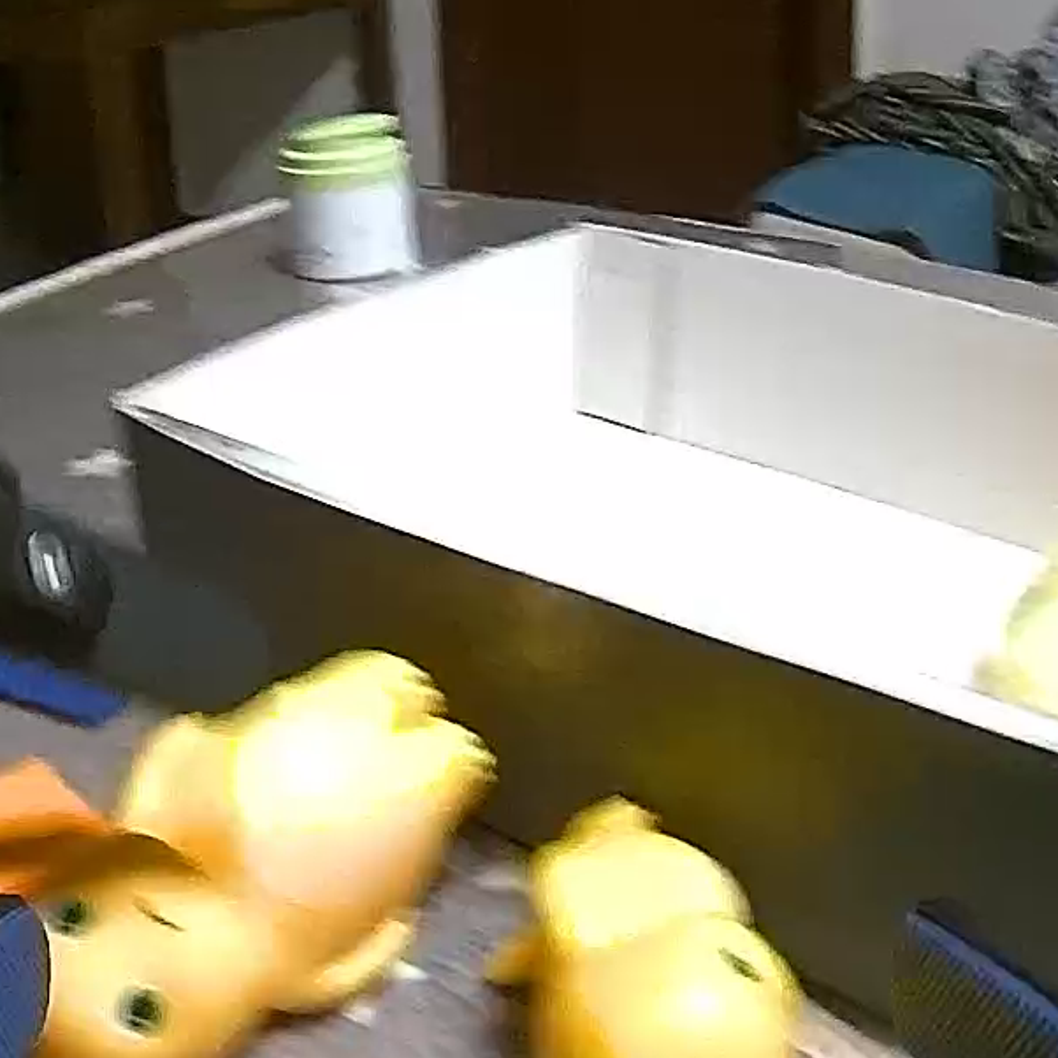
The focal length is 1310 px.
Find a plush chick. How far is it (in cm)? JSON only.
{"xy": [659, 1006], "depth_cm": 16.9}
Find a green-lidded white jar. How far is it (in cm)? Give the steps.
Location: (347, 173)
Edges: (291, 204), (413, 190)
Size in pixels = √((413 - 291)² + (204 - 190)²) = 123 px
True size ≈ 6.1 cm
Distance from the camera = focal length · true size / size in pixels = 1310 · 6.1 / 123 = 65.0 cm
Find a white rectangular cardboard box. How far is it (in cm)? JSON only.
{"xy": [709, 522], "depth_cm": 37.4}
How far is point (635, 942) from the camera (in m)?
0.180
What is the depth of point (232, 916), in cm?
19.7
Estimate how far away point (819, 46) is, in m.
1.999
